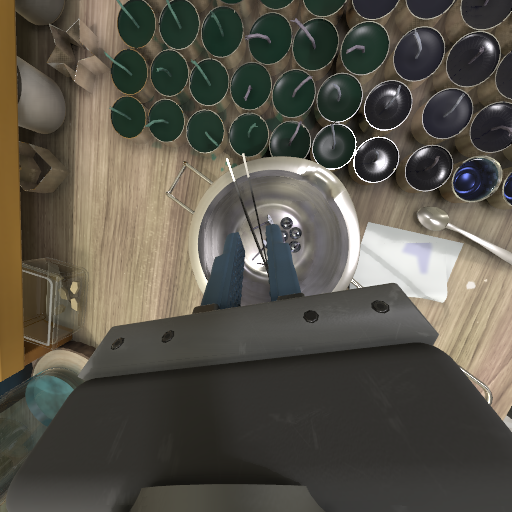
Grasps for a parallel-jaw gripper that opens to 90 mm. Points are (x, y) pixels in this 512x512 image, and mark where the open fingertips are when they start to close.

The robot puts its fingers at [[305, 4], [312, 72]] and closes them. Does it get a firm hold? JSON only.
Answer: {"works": false, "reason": "slips"}

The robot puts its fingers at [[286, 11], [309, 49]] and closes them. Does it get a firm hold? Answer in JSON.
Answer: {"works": false, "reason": "slips"}

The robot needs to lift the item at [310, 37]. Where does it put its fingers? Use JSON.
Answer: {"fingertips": [[293, 51], [315, 20]]}

